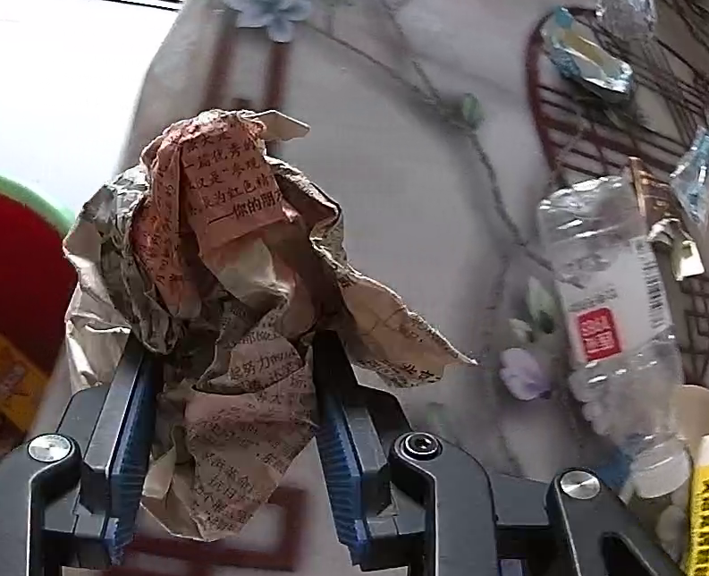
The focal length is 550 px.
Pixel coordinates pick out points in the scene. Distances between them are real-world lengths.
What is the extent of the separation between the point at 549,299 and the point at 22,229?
12.76 inches

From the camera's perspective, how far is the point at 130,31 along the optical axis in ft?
3.883

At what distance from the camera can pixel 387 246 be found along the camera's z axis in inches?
10.80

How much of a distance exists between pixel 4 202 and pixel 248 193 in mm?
281

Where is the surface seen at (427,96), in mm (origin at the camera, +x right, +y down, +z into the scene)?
(50, -119, 332)

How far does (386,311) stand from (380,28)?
0.302 m

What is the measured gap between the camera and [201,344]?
98 mm

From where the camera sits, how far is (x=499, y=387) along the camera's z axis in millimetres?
266

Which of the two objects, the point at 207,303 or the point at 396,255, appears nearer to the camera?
the point at 207,303

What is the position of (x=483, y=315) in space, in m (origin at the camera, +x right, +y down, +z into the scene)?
(0.067, 0.015, 0.279)

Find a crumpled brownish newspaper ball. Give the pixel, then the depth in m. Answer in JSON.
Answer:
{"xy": [230, 253], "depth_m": 0.091}

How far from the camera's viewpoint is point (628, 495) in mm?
268

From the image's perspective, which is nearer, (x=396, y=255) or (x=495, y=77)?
(x=396, y=255)

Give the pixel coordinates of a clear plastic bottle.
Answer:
(614, 314)

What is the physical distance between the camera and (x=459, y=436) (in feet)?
0.814

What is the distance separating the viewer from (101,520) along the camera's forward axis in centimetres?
6.7

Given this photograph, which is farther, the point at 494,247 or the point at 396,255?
the point at 494,247

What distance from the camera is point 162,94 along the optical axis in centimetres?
27.6

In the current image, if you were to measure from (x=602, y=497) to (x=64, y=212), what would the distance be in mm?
302
